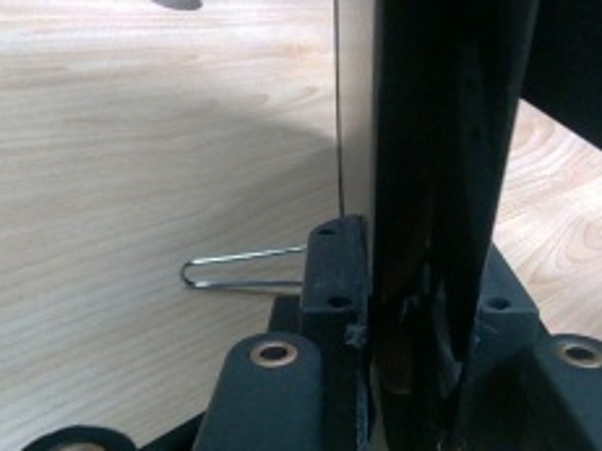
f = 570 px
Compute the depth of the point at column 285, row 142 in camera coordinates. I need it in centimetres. 36.9 centimetres.
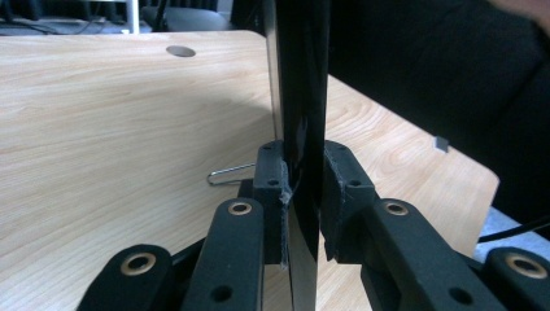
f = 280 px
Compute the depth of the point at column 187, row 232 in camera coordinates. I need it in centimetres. 22.9 centimetres.
